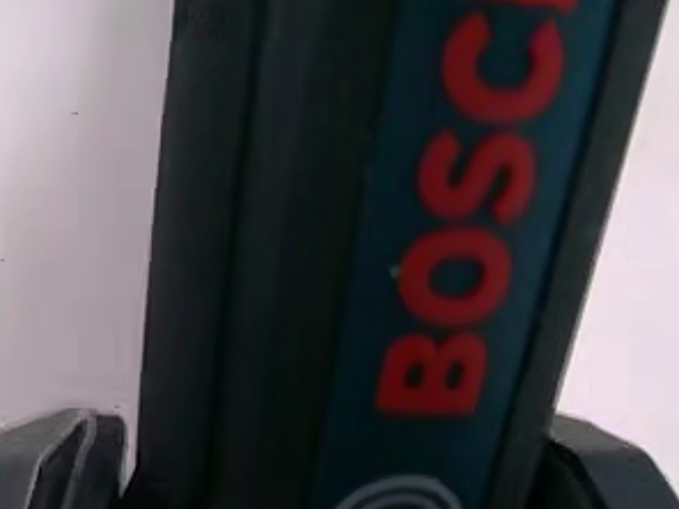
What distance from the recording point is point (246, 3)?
0.208 ft

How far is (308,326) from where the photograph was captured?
0.063m

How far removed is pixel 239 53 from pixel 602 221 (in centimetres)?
3.0

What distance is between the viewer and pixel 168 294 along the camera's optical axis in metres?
0.071

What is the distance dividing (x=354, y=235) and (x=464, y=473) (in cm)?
2.1

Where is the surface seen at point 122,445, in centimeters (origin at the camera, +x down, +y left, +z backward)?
(1.8, 2.0, -8.0)

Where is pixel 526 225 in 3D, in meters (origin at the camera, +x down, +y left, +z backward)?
(-0.002, -0.013, -0.065)

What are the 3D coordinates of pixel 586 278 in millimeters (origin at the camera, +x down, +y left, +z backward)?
(2, -19, -72)

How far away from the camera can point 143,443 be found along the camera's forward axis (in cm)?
7.4

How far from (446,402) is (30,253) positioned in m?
0.157

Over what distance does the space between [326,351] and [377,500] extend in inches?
0.49

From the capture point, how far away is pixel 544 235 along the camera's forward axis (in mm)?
66

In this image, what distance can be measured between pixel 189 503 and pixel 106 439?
0.52 inches

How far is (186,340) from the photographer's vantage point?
6.9 cm

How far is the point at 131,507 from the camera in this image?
75mm

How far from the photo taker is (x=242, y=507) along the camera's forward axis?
66 millimetres

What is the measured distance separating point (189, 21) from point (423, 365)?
0.100 ft

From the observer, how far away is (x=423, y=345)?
64mm
